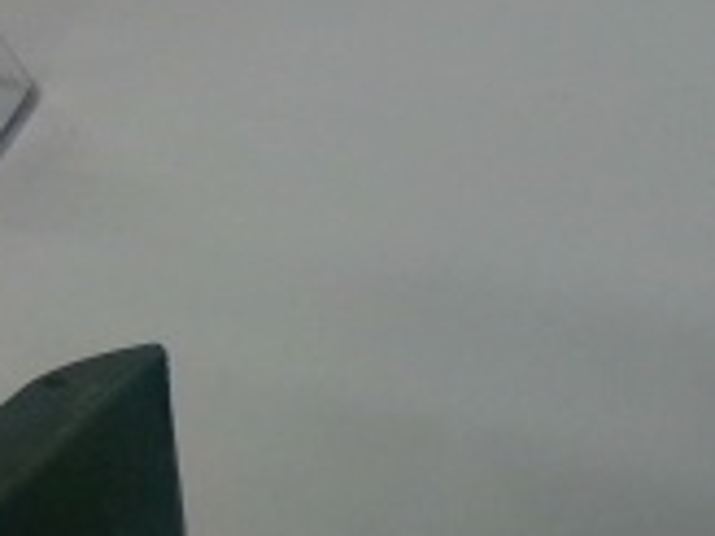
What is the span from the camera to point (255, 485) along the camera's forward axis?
0.557 feet

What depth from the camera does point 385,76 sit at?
0.22 metres

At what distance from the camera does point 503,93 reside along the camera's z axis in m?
0.21

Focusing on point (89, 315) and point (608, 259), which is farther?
point (89, 315)

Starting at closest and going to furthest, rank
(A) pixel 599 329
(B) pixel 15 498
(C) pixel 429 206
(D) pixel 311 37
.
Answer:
(B) pixel 15 498, (A) pixel 599 329, (C) pixel 429 206, (D) pixel 311 37

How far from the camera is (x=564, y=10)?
21.9 centimetres

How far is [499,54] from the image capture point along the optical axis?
8.51 inches

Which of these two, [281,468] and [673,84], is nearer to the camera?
[281,468]

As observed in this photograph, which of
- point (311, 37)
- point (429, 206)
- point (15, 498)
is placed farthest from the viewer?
point (311, 37)

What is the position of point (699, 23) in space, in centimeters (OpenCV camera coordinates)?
(7.7, -5.5, 20.7)

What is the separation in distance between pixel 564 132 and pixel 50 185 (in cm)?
11.5

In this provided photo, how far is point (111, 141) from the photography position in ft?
0.75

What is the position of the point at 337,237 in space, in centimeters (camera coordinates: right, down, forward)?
(-0.3, -0.6, 19.7)

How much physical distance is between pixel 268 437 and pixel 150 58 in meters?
0.11

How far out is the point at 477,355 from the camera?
0.17 meters

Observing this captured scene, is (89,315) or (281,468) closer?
(281,468)

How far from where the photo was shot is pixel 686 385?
159mm

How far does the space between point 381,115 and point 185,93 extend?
0.05 metres

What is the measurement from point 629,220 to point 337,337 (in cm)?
6.1

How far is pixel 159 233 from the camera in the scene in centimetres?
20.9

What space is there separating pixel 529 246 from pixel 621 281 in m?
0.02

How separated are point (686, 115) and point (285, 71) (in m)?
0.09

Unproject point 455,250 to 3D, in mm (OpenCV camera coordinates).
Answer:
(20, -3, 188)
